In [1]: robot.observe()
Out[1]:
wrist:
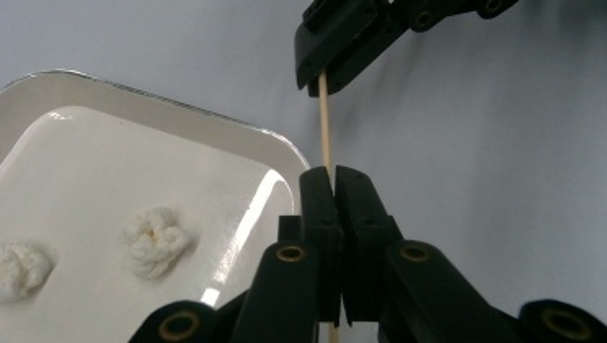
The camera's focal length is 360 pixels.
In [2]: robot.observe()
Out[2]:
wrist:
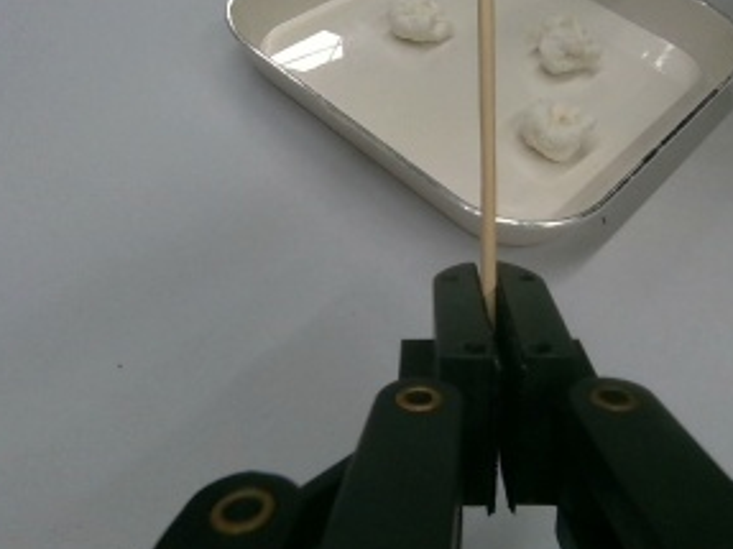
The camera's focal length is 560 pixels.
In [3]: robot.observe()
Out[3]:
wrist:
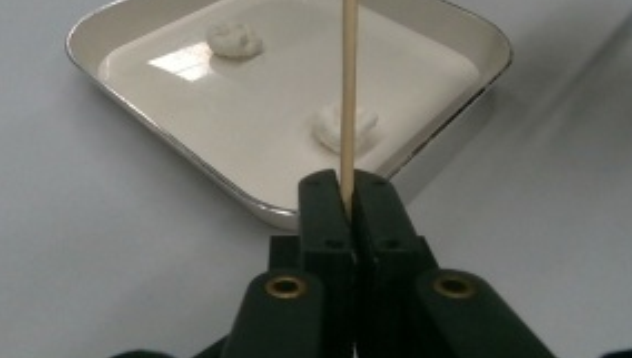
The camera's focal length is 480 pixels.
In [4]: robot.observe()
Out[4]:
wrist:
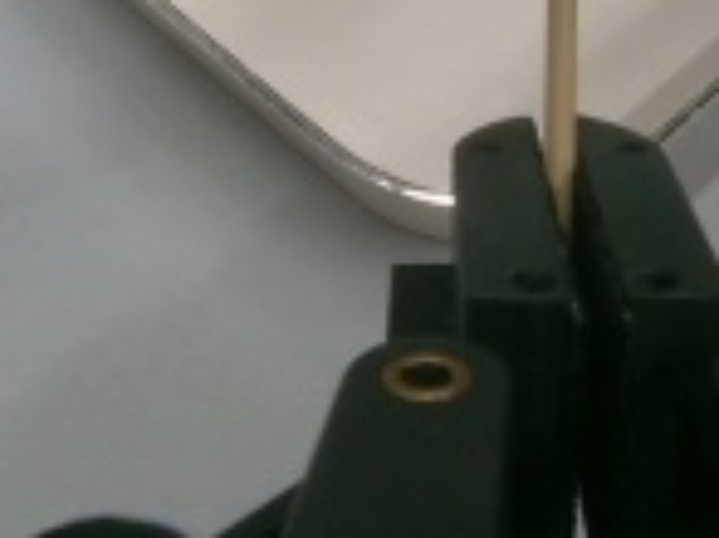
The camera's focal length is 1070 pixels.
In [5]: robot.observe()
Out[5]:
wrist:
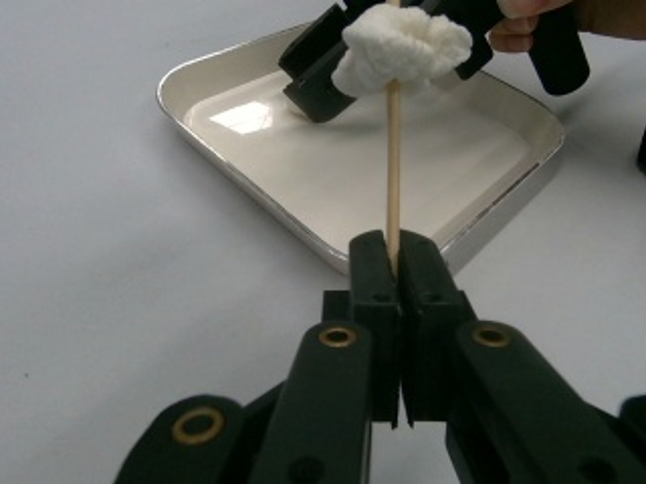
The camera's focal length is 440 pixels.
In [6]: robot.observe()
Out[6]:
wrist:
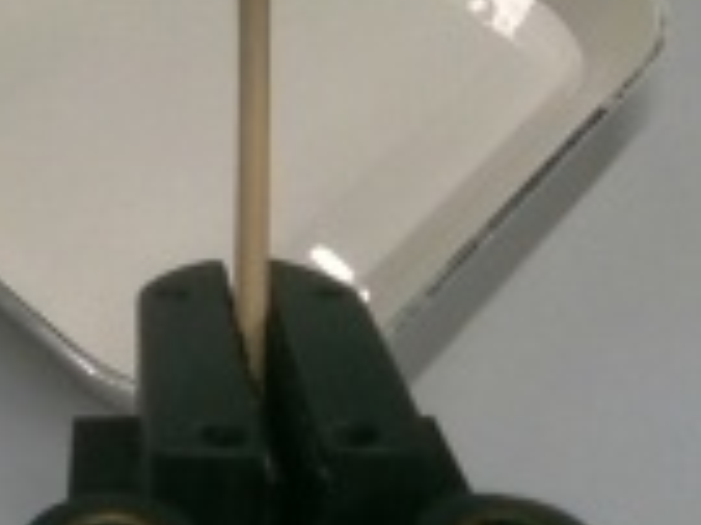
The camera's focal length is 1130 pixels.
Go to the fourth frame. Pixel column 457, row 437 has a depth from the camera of seven centimetres.
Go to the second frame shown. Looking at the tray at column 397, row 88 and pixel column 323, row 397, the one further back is the tray at column 397, row 88.
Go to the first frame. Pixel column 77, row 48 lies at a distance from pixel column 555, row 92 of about twenty-five centimetres.
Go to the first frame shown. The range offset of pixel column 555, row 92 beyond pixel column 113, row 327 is four centimetres.
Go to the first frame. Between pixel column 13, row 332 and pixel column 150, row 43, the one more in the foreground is pixel column 13, row 332.
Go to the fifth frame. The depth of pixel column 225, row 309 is fifteen centimetres.
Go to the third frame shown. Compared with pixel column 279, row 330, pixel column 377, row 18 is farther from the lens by nineteen centimetres.
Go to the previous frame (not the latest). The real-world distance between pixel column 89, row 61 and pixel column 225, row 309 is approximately seventeen centimetres.
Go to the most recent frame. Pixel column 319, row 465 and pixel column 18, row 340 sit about eleven centimetres from each other.
